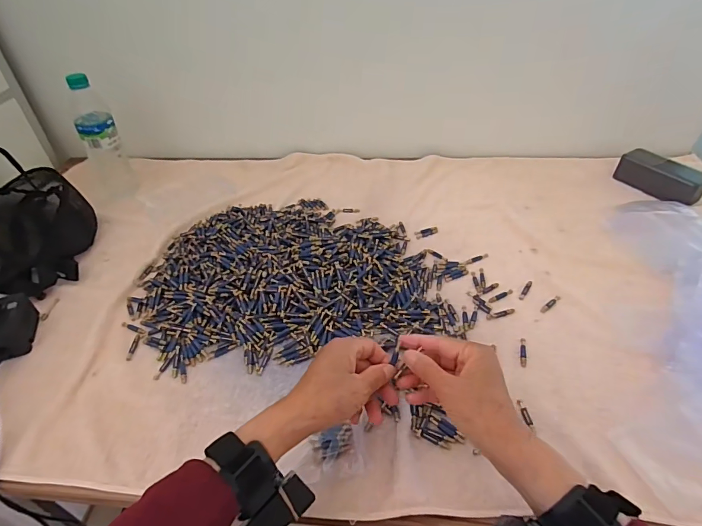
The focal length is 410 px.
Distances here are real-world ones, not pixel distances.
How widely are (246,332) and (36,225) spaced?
19.97 inches

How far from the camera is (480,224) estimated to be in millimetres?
695

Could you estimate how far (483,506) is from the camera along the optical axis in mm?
376

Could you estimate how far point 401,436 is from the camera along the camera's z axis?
423 millimetres

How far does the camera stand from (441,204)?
740 mm

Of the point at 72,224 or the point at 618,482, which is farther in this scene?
the point at 72,224

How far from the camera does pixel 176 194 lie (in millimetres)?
775

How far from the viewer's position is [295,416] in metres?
0.322

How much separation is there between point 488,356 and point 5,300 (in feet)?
1.983

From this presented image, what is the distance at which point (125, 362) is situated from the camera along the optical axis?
0.496 metres

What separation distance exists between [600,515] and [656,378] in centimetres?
24.7

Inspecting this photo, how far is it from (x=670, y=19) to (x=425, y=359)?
0.733 metres

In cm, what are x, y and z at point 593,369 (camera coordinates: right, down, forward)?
(28.1, 12.4, 48.6)

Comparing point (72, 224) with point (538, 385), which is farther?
point (72, 224)

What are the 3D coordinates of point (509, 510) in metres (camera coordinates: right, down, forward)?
(0.141, 0.222, 0.371)

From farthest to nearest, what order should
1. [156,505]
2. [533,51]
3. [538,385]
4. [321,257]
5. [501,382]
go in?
[533,51] > [321,257] > [538,385] > [501,382] > [156,505]

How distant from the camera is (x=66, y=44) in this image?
0.848 m

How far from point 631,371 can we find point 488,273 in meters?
0.203

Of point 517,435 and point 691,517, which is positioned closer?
point 517,435

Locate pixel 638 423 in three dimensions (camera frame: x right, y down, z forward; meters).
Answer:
(0.297, 0.166, 0.435)

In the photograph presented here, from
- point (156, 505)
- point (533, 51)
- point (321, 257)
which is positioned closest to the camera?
point (156, 505)

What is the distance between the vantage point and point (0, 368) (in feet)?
1.560

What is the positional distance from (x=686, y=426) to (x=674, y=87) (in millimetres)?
596
